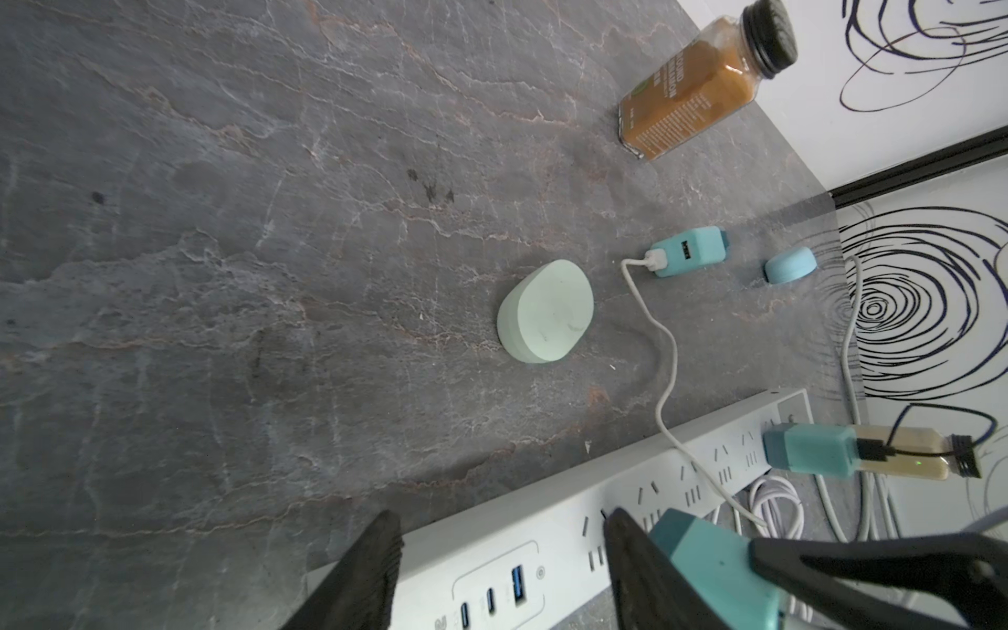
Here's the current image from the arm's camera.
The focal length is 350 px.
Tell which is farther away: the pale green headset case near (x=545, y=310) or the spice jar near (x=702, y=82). The spice jar is deeper.
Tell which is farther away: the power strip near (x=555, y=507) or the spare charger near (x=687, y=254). The spare charger is deeper.
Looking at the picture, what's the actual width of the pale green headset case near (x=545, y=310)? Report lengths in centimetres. My estimate is 4.3 cm.
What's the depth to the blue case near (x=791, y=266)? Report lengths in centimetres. It's about 38.5 cm away.
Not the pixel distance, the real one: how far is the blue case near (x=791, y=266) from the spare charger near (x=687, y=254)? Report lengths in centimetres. It's about 22.2 cm.
